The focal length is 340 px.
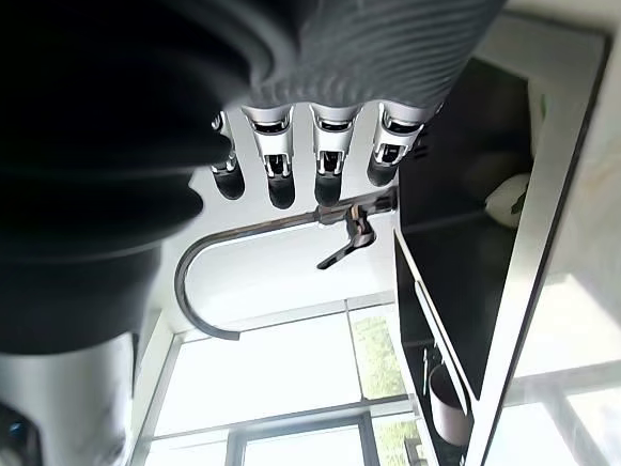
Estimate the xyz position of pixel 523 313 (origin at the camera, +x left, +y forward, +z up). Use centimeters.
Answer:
(-9.6, 15.4, -3.7)

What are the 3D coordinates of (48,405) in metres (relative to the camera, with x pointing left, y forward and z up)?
(0.045, 0.054, -0.029)

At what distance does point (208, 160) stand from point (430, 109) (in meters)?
0.07

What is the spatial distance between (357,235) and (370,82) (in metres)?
0.45

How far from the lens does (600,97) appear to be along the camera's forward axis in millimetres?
85

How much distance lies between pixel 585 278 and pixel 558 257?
13 millimetres

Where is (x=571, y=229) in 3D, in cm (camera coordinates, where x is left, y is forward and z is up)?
(-8.2, 10.9, 0.1)

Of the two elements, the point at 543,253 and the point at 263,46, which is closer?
the point at 263,46

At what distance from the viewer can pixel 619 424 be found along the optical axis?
10.9 centimetres

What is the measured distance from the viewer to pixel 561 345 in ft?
0.43

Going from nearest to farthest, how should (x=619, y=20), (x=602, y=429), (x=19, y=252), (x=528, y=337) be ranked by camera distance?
(x=19, y=252), (x=619, y=20), (x=602, y=429), (x=528, y=337)

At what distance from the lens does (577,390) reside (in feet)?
0.41

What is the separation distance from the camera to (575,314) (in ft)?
0.39

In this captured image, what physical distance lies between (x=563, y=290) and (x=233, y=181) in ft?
0.48

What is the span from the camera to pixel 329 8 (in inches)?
2.49

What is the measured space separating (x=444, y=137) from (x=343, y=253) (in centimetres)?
21.4

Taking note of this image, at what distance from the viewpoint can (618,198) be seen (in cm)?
8.7

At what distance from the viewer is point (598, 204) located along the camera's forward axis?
3.74 inches

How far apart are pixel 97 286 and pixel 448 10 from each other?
0.08m

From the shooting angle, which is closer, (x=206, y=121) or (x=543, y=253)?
(x=206, y=121)

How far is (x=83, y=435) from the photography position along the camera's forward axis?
0.06 meters

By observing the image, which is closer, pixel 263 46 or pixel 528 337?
pixel 263 46

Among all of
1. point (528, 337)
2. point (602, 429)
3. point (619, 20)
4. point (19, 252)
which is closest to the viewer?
point (19, 252)
